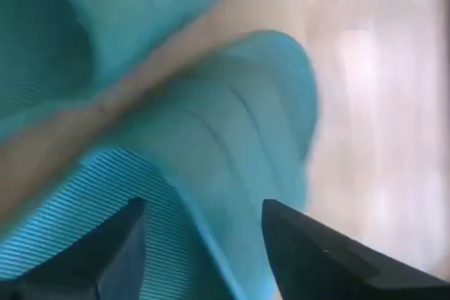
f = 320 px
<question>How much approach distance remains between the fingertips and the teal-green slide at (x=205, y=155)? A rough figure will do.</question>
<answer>4 centimetres</answer>
